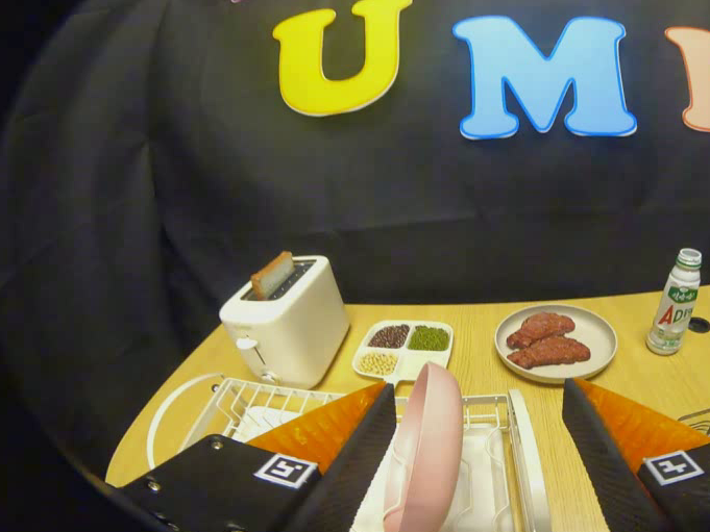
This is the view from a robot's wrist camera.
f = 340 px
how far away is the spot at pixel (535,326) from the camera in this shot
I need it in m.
Somewhere near 0.505 m.

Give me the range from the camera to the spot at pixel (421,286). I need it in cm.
About 74.0 cm.

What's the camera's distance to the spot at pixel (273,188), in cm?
76.2 cm, roughly.

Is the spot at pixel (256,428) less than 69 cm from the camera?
Yes.

